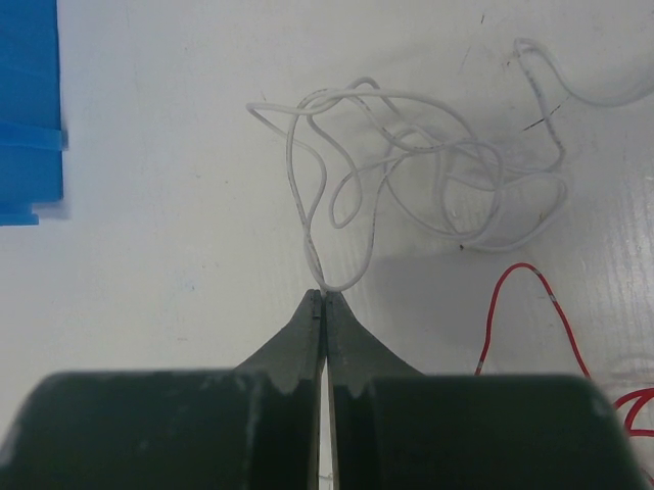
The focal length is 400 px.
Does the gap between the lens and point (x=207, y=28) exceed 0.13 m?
yep

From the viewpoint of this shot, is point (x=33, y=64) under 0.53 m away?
yep

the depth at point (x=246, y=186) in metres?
about 0.221 m

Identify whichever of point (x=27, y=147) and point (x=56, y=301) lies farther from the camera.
point (x=56, y=301)

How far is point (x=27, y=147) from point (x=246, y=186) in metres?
about 0.194 m

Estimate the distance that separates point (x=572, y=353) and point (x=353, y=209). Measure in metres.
about 0.106 m

